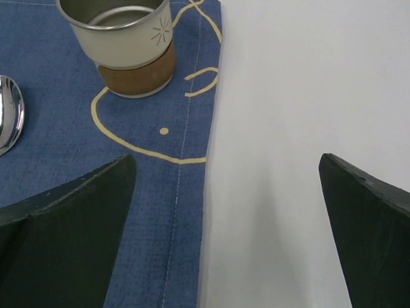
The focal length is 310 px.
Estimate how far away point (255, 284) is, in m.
0.193
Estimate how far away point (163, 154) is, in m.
0.235
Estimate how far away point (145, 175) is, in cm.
22.4
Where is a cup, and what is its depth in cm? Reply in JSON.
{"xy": [122, 17], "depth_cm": 25.7}
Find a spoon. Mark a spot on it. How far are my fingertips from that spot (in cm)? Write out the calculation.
Where the fingertips would meet: pixel (227, 163), depth ≈ 14.9 cm
Spoon: pixel (1, 114), depth ≈ 22.7 cm
Ahead = object depth - fingertip depth = 22.7 - 14.9 = 7.8 cm
Right of the fingertips ≈ -17.1 cm
Down from the fingertips ≈ -2.5 cm
Total distance = sqrt(ahead^2 + right^2 + down^2) = sqrt(7.8^2 + (-17.1)^2 + (-2.5)^2) = 19.0 cm
